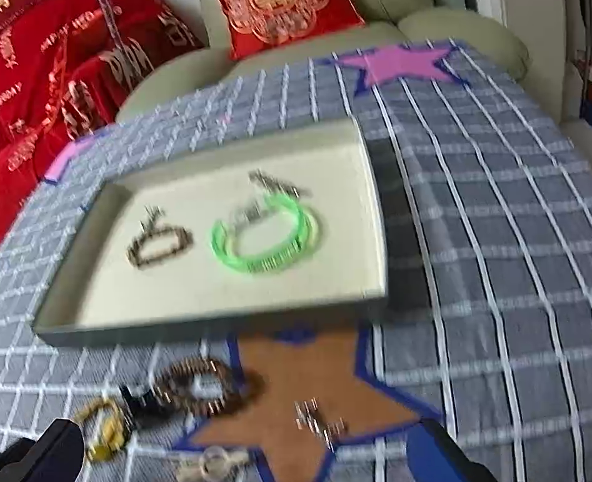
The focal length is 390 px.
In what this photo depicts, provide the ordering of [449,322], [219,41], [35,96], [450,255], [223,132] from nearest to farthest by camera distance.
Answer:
[449,322]
[450,255]
[223,132]
[219,41]
[35,96]

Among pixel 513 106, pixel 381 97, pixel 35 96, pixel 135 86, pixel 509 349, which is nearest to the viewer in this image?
pixel 509 349

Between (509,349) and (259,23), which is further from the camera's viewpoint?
(259,23)

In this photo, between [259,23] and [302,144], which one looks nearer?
[302,144]

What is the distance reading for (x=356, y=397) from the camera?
0.670ft

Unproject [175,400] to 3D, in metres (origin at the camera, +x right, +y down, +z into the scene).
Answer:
(-0.074, 0.098, 0.215)

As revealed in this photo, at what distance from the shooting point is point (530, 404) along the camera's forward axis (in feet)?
0.565

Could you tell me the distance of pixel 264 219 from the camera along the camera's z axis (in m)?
0.326

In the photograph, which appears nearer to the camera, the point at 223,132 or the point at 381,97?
the point at 381,97

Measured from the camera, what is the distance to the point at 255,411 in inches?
8.35

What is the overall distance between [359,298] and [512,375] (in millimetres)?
103

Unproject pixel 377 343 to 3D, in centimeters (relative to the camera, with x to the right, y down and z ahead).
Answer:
(5.1, 6.0, 22.5)

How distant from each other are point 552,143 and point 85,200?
56.3cm

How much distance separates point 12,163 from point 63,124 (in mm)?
293

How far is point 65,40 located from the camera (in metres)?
0.931

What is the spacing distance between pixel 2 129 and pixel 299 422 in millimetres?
2092

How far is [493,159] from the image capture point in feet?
1.046

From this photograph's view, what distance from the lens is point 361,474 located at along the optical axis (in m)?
0.172

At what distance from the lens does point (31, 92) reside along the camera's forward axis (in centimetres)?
141.1

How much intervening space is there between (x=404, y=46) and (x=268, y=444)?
23.40 inches

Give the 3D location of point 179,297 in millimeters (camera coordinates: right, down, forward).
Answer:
(-91, 43, 289)

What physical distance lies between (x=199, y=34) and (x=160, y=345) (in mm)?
1766

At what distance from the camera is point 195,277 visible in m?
0.299
